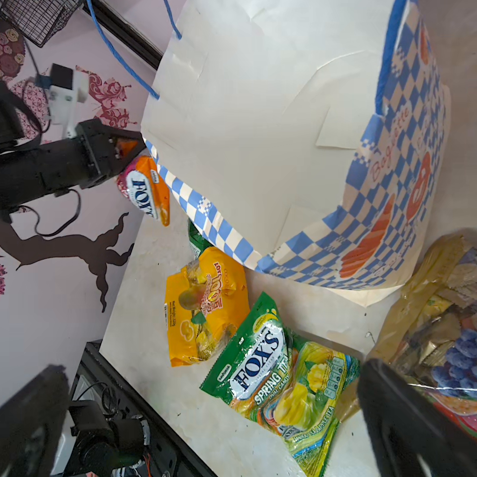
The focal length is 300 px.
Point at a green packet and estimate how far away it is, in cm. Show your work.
Pixel: (280, 378)
Endpoints: (263, 426), (321, 345)
Span in pixels = √((321 - 263)² + (426 - 345)²) = 100 px
Actual span ≈ 11.6 cm
Depth = focal length · actual span / span in pixels = 300 · 11.6 / 100 = 34.8 cm
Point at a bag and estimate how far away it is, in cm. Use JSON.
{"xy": [295, 124], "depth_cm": 48.0}
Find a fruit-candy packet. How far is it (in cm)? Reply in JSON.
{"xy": [205, 292], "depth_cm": 47.1}
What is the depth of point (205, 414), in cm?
47.3
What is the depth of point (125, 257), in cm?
82.8
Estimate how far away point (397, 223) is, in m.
0.224
